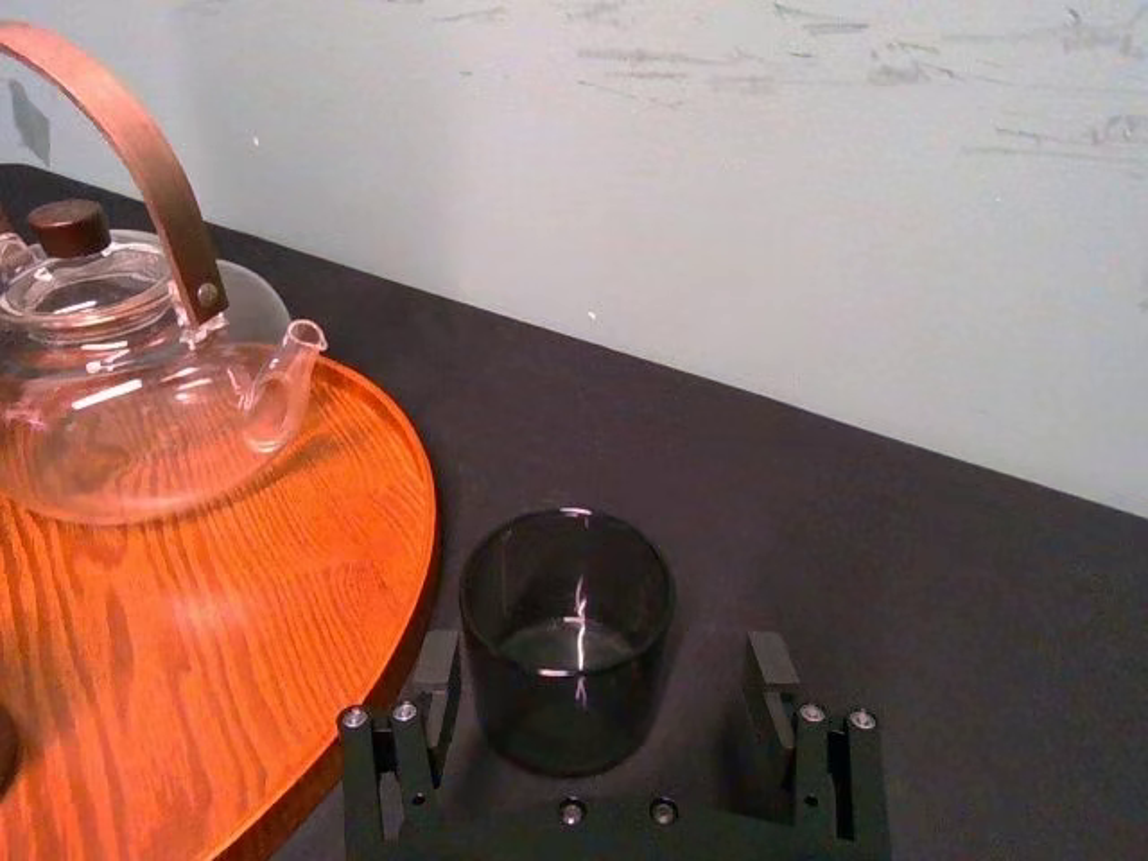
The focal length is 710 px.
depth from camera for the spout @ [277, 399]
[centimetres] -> around 30.1 cm
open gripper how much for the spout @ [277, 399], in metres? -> around 0.022 m
